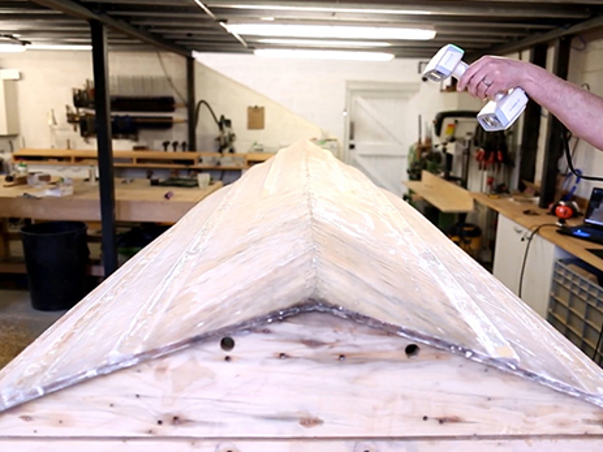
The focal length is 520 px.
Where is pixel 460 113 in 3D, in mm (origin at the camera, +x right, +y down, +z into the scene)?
(1726, -1216, 5648)

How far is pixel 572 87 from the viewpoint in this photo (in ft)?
3.40

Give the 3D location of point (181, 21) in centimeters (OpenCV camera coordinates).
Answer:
(-94, -161, 417)

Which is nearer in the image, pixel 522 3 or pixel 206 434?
pixel 206 434

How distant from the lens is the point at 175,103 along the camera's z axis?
6973 millimetres

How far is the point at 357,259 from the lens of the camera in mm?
1125

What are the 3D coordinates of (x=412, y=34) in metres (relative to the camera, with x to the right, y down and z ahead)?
(0.80, -1.38, 3.75)

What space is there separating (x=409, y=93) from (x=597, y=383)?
6.99 m

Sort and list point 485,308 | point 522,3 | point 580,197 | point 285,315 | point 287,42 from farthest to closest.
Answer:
point 287,42, point 580,197, point 522,3, point 485,308, point 285,315

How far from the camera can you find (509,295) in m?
1.47

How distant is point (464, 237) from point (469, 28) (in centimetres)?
193

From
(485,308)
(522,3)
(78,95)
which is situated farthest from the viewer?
(78,95)

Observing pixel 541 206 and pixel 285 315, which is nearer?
pixel 285 315

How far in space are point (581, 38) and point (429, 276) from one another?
10.9 ft

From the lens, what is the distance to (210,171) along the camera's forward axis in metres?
6.62

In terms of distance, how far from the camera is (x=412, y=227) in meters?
1.91

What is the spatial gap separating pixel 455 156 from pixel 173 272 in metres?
5.33

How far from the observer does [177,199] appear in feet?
13.6

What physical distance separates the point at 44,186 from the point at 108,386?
4.10m

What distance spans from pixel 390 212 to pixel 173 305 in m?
1.16

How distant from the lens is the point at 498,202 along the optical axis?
4.01 metres

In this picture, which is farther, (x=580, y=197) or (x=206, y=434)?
(x=580, y=197)

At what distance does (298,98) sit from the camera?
7.30 meters
